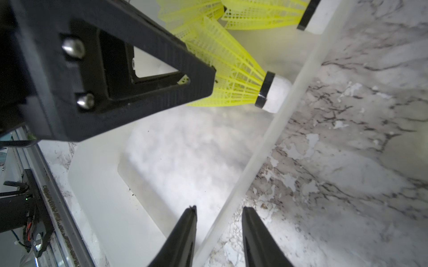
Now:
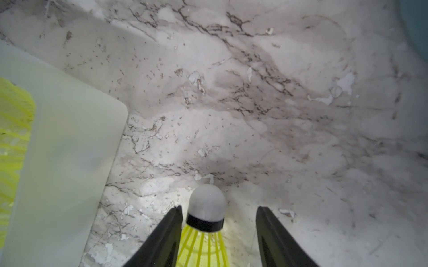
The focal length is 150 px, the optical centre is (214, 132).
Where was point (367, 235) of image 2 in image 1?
out of view
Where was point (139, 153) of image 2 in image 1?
[383, 16]
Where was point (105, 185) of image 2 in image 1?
[321, 63]
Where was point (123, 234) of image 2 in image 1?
[340, 120]
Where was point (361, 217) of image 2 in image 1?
out of view
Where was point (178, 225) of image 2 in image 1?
on the gripper
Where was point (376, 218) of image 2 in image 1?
out of view
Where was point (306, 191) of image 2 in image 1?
out of view
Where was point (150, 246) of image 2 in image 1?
on the gripper
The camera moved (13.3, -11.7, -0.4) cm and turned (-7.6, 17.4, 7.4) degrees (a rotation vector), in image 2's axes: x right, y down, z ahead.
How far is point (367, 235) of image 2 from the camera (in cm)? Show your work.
In image 1: out of view, so can't triangulate
Depth ≈ 10.1 cm
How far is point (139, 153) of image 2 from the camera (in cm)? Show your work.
In image 1: (383, 16)
Lens distortion: small, but non-square pixels can throw off triangulation
Depth ≈ 12.3 cm
